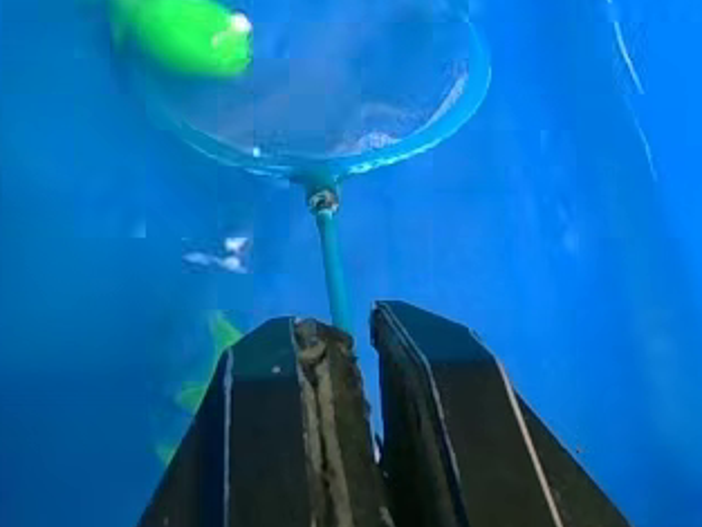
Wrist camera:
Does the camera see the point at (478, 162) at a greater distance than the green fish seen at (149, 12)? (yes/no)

yes

